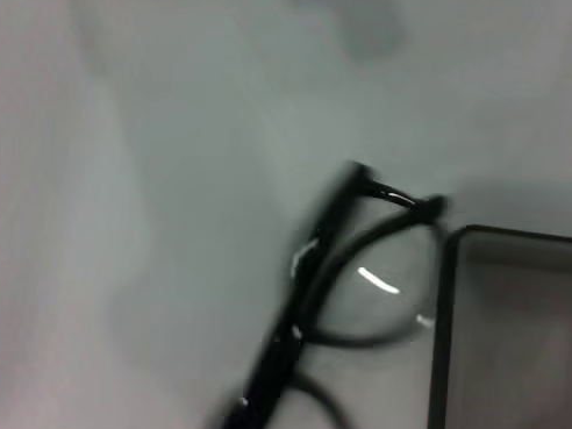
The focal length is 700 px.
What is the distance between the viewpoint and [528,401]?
256mm

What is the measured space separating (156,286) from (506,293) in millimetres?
127

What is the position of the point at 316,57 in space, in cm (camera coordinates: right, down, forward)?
(1.1, -5.7, 25.7)

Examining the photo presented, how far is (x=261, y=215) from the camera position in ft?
0.816

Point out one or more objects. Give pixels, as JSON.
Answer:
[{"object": "glasses", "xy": [298, 317]}]

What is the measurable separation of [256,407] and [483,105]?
13.8cm

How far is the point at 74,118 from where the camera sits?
244 mm

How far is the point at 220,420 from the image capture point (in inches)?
9.46

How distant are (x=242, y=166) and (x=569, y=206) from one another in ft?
0.407

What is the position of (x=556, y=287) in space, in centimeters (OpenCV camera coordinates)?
(10.1, 2.7, 26.2)

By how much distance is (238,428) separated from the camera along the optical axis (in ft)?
0.790

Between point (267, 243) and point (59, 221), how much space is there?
0.231 ft

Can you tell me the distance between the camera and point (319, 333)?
24.8cm

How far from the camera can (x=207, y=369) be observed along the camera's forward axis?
0.241m

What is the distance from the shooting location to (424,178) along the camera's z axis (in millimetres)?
258
